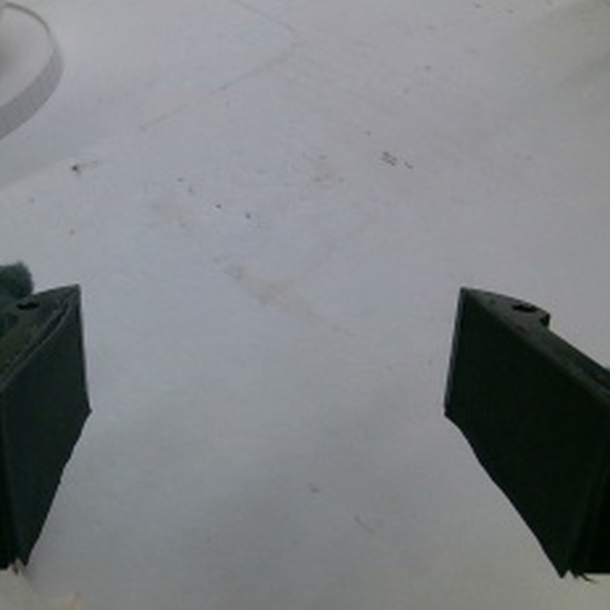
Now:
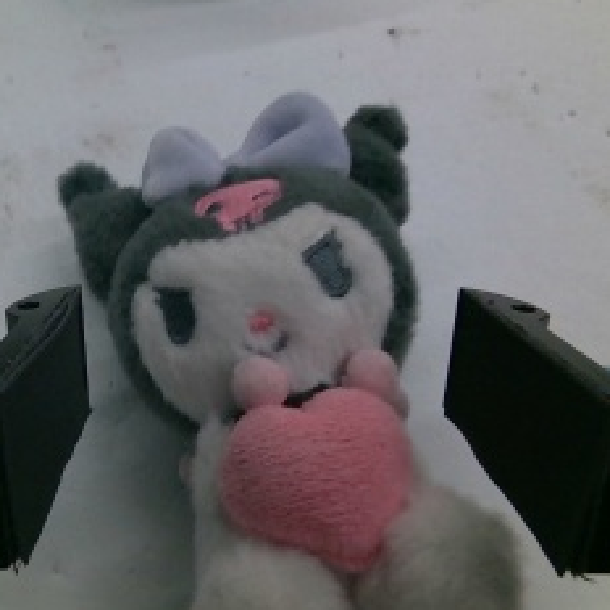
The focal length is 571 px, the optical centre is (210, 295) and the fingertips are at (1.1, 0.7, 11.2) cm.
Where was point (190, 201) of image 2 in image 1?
out of view
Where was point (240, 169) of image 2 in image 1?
out of view
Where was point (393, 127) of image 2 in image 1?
[14, 282]
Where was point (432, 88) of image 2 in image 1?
[106, 212]
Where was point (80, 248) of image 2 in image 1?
out of view
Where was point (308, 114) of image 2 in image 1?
out of view
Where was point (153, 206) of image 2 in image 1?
out of view
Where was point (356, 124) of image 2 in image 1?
out of view
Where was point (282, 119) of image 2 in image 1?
out of view
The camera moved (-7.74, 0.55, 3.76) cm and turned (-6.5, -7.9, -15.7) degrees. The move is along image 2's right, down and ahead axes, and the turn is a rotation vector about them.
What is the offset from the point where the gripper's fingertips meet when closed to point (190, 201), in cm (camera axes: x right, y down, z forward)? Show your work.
Same point in image 1: out of view, so can't triangulate
Depth ≈ 11.1 cm
Right of the camera = (x - centre x) * depth / focal length = (190 - 210) * 11.1 / 571 = -0.4 cm
Down from the camera = (y - centre y) * depth / focal length = (201 - 295) * 11.1 / 571 = -1.8 cm
Offset = (right, down, depth) - fingertips = (-0.4, -1.8, 11.1) - (1.1, 0.7, 11.2) = (-1.5, -2.5, -0.1) cm
Between the fingers? no
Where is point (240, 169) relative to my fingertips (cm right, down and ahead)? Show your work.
Same point in image 1: out of view, so can't triangulate
Depth ≈ 12.3 cm
Right of the camera = (x - centre x) * depth / focal length = (240 - 210) * 12.3 / 571 = 0.6 cm
Down from the camera = (y - centre y) * depth / focal length = (169 - 295) * 12.3 / 571 = -2.7 cm
Offset = (right, down, depth) - fingertips = (0.6, -2.7, 12.3) - (1.1, 0.7, 11.2) = (-0.5, -3.4, 1.1) cm
Between the fingers? no
